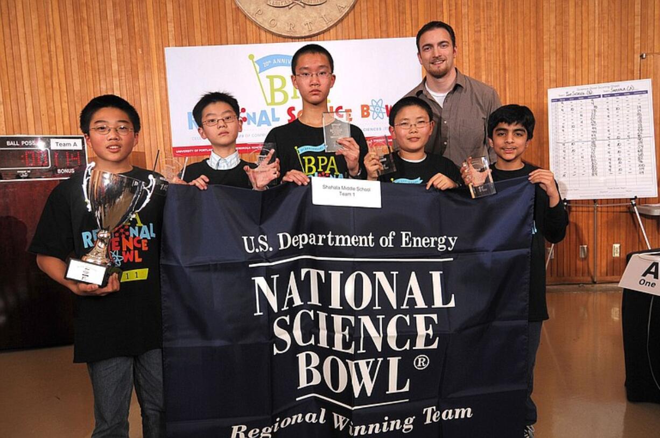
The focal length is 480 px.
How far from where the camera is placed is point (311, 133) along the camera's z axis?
222cm

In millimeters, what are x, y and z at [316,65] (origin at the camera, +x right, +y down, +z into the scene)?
(-64, -717, 2223)

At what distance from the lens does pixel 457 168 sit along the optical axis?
2.25 m

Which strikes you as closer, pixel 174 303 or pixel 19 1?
pixel 174 303

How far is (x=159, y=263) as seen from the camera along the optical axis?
1692mm

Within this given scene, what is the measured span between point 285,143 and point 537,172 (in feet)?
3.59

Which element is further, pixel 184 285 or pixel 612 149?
pixel 612 149

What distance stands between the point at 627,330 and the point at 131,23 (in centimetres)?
470

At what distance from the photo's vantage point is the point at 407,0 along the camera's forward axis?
472 cm

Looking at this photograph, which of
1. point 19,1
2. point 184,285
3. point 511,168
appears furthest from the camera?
point 19,1

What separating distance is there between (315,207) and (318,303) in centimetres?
35

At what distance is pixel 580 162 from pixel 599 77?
99 cm

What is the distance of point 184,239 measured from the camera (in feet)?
5.46

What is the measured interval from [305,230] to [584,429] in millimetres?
1800

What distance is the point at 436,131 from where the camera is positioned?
9.23 ft

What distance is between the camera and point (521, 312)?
182 centimetres

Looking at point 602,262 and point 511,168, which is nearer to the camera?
point 511,168

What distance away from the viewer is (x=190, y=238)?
5.47 ft

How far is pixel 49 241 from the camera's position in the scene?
5.32 ft

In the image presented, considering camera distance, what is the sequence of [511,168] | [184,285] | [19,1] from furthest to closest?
[19,1] → [511,168] → [184,285]

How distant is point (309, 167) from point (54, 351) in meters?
2.97

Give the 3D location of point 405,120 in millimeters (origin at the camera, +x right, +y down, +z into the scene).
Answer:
(334, -437, 2119)

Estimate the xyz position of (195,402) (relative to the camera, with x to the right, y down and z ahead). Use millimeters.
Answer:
(-467, 635, 1651)
